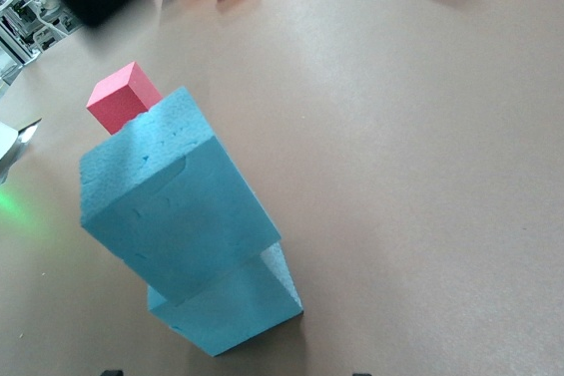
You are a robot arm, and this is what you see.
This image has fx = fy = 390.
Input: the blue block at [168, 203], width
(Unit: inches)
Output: Roughly 2.3 inches.
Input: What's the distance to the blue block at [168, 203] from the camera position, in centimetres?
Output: Roughly 14.6 centimetres.
